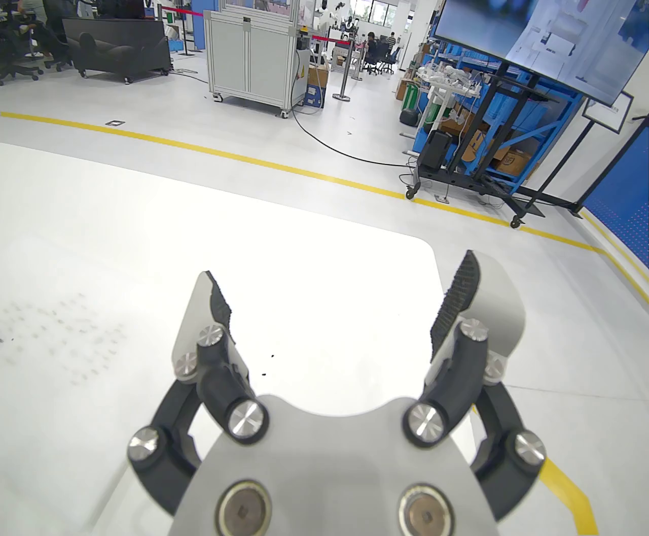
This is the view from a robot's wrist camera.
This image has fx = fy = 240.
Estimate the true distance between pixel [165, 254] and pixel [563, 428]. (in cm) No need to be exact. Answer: ~145 cm.
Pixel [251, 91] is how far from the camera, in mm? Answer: ~2665 mm.
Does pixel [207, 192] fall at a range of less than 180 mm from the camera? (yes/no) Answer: No.
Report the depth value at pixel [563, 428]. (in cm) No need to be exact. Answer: ~84 cm.
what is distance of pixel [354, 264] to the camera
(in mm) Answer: ~367 mm.
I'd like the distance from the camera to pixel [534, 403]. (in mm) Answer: ~899 mm.
